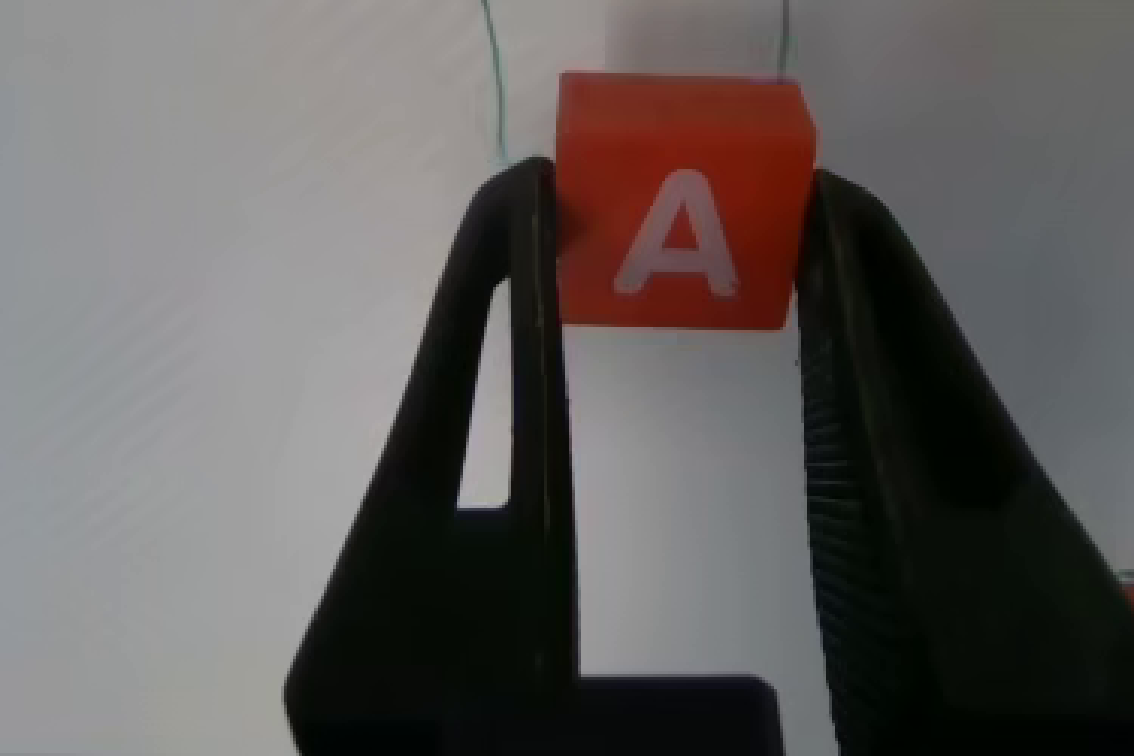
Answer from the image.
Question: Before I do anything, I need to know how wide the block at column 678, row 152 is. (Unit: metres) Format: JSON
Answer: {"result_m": 0.030}

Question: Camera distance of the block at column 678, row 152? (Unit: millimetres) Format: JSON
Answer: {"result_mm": 118}

